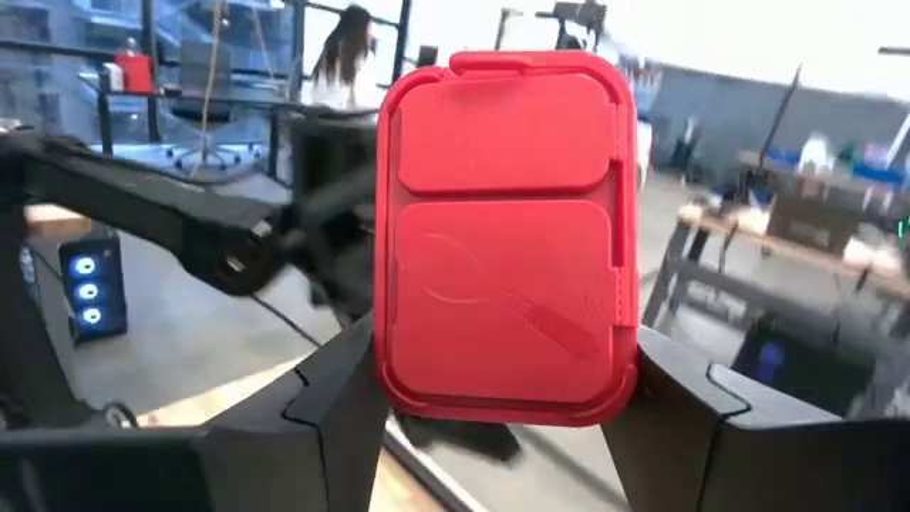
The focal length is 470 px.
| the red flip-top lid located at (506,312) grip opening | 0.047 metres. |
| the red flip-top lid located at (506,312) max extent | 0.066 metres. |
